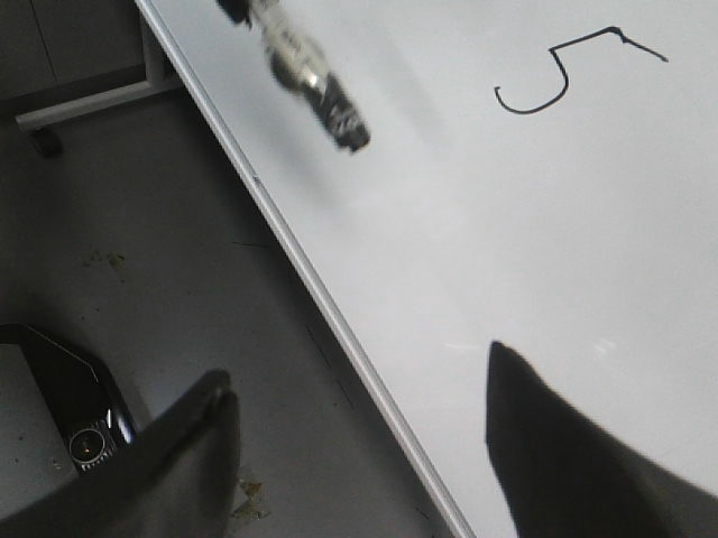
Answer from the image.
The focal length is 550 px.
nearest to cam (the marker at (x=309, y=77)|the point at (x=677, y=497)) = the point at (x=677, y=497)
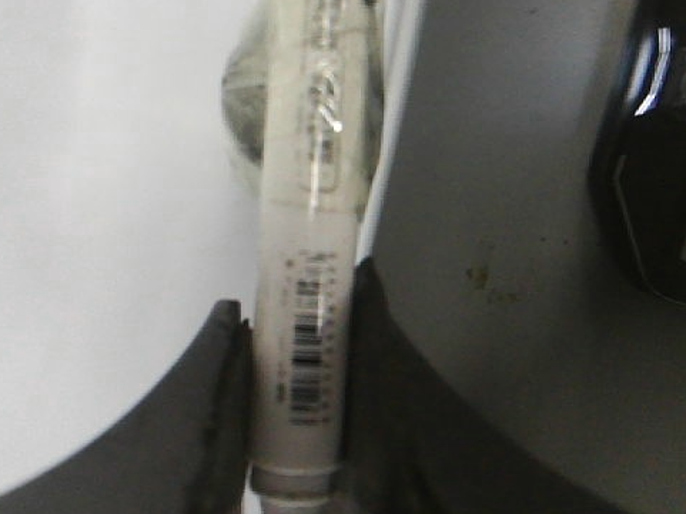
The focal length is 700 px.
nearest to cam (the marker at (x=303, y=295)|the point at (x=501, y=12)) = the marker at (x=303, y=295)
